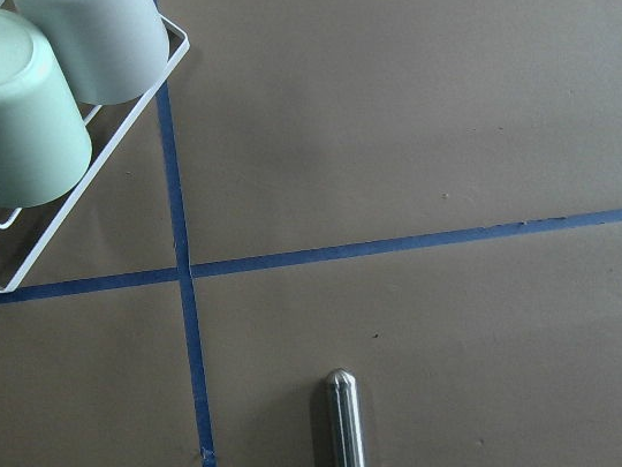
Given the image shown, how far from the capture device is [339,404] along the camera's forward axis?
381 mm

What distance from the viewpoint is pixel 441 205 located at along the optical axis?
1.371 feet

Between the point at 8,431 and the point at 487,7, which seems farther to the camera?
the point at 487,7

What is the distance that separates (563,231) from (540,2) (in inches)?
7.31

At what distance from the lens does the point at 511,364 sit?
41.5 cm

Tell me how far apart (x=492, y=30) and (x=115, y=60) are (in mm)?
298

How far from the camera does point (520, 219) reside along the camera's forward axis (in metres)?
0.425

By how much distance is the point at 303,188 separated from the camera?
40.6 cm

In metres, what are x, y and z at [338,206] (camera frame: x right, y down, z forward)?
(0.020, -0.020, 0.408)

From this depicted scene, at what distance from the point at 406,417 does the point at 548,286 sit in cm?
15.2

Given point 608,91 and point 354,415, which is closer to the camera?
point 354,415

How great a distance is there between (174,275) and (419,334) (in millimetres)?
189

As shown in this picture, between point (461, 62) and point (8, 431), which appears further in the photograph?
point (461, 62)

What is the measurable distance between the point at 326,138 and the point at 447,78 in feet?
0.355

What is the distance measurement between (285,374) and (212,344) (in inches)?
2.28

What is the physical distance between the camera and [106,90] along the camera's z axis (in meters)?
0.297

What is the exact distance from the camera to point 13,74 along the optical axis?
0.239 metres

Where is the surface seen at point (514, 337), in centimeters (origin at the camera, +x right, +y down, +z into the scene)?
(15.8, 8.1, 41.7)

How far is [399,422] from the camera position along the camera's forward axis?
0.401m

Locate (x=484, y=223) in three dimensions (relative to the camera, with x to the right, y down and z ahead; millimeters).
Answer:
(135, -8, 421)

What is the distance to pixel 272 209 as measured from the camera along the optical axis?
40.1cm
